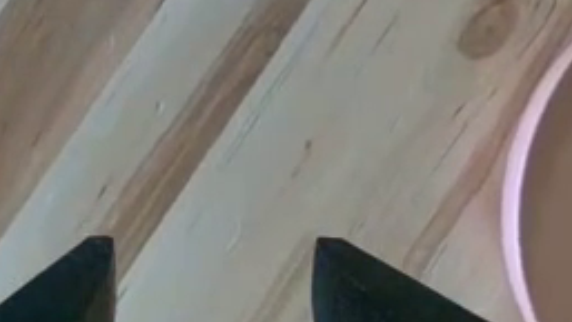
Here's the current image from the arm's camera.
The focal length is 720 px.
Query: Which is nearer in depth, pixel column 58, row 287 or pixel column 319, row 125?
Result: Pixel column 58, row 287
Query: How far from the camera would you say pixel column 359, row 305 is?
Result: 9.1 centimetres
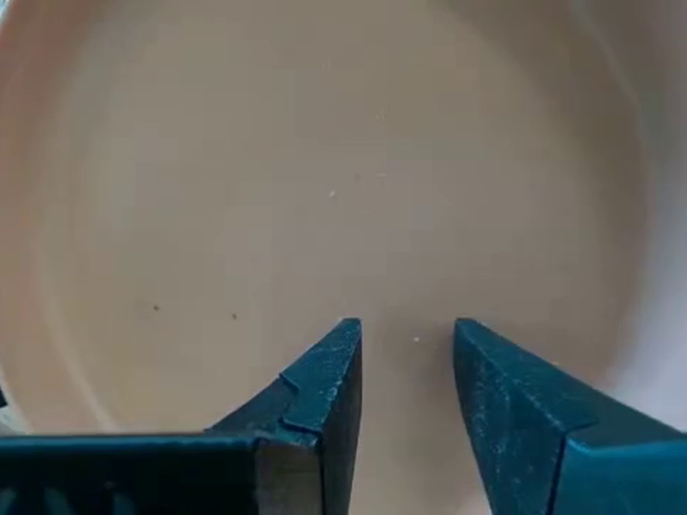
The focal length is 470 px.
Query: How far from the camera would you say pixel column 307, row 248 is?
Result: 12.9 centimetres
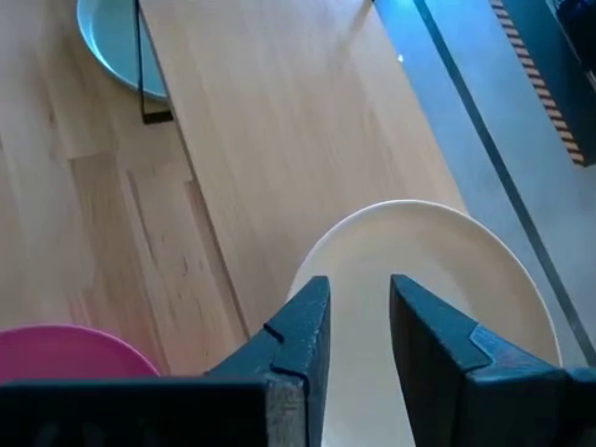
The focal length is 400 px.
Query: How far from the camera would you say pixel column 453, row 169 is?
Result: 169.6 centimetres
